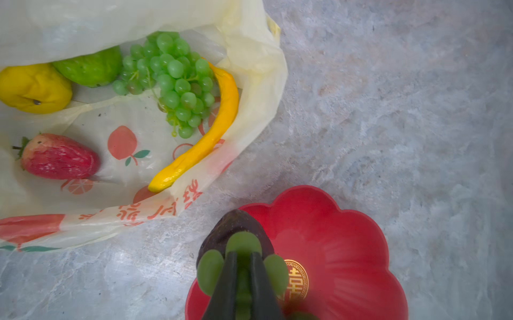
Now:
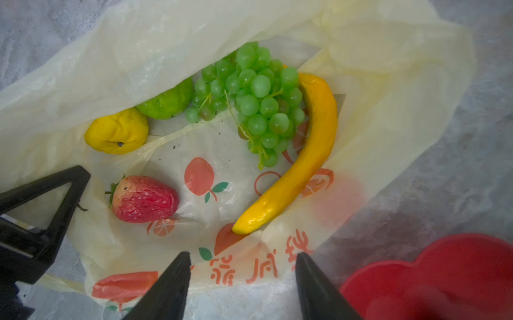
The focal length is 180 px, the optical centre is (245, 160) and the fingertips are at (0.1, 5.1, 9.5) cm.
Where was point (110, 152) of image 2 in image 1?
[25, 109]
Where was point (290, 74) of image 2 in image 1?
[202, 65]
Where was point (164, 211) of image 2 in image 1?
[81, 169]
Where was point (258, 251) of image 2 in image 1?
[166, 201]
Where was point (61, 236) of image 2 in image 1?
out of view
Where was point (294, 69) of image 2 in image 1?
[209, 62]
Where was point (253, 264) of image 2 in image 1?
[157, 208]
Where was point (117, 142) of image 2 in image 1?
[33, 99]
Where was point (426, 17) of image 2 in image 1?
[264, 38]
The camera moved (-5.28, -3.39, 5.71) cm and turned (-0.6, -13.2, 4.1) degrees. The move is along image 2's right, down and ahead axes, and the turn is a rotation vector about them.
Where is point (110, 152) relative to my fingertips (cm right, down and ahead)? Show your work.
Match in image 1: (25, 109)
Lens distortion: small, but non-square pixels can throw off triangulation
Depth by eye ≈ 20.8 cm
Right of the camera = (x − centre x) × depth / focal length = (110 − 245) × 20.8 / 180 = -15.6 cm
Down from the camera = (y − centre y) × depth / focal length = (152 − 160) × 20.8 / 180 = -0.9 cm
Offset = (right, down, depth) − fingertips = (-15.6, -0.9, 20.8) − (0.1, 5.1, 9.5) = (-15.7, -6.0, 11.3) cm
Between the fingers? no
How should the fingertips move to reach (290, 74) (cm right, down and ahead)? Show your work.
Match in image 1: (202, 65)
Lens distortion: small
Corrected for the turn = (202, 65) rotated by (0.6, 13.2, -4.1) degrees = (238, 67)
Parallax in x = 238 − 290 = -52 px
Pixels from centre = 238 − 245 = -7 px
Depth = (focal length × move right − pixels from centre × move ahead) / parallax = (180 × (-5.28) − (-7) × 5.71) / (-52) = (-950.4 − (-39.97)) / (-52) = -910.43 / (-52) = 17.5 cm
Right of the camera ≈ 4.4 cm
Down from the camera ≈ -7.8 cm
Offset = (right, down, depth) − fingertips = (4.4, -7.8, 17.5) − (0.1, 5.1, 9.5) = (4.3, -12.9, 8.0) cm
Between the fingers? no
